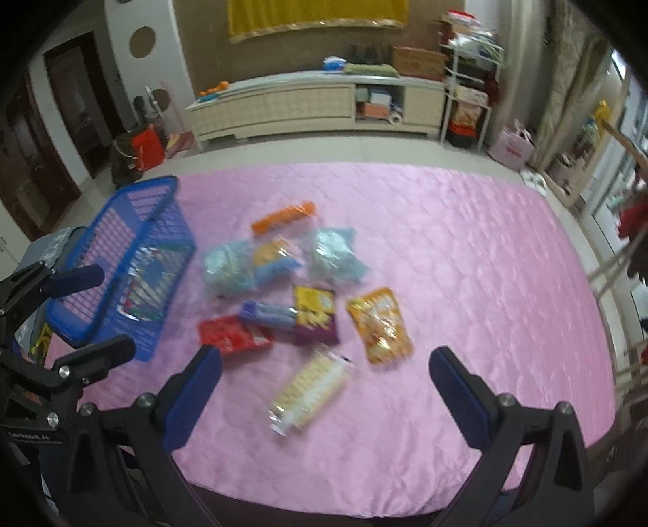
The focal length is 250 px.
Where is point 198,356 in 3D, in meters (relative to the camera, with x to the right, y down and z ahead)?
(-0.055, 0.035, 0.093)

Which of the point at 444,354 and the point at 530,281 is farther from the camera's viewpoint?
the point at 530,281

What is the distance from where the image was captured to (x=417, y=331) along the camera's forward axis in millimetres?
278

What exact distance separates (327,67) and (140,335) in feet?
5.36

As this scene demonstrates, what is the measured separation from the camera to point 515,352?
0.799 feet

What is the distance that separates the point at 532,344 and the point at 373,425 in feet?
0.81

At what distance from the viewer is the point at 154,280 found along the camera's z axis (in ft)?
0.91

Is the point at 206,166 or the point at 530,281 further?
the point at 206,166

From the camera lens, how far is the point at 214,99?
3.970 ft

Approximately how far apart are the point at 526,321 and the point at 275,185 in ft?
1.62

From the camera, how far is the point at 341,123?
54.77 inches

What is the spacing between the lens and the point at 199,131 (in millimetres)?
1392

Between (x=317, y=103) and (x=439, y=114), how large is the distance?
0.80 m

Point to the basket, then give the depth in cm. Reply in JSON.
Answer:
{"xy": [122, 227], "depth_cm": 33.0}

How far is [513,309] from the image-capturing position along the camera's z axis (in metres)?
0.28

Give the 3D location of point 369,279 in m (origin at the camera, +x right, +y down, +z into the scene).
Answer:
(0.059, 0.006, 0.322)

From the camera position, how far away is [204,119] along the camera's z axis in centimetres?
131.0

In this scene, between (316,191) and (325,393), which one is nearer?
(325,393)
